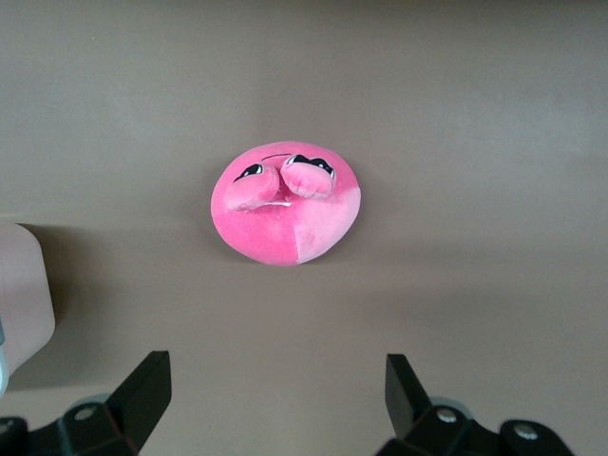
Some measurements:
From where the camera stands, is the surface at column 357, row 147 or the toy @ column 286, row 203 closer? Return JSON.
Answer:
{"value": "toy @ column 286, row 203"}
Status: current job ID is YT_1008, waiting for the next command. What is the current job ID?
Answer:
It's YT_1008.
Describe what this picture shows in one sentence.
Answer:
A round pink plush toy with a face lies on a plain greyish surface, with two black gripper fingers at the bottom and part of a pale rounded object at the left edge.
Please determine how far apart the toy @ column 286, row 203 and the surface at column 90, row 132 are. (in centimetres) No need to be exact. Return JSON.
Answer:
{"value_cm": 34}
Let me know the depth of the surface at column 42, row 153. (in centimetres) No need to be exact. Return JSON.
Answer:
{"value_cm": 52}
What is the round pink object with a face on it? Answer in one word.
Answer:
Plushie
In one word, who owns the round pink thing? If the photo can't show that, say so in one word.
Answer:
Unknown
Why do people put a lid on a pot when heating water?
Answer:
A lid keeps the heat in, so the water boils faster.
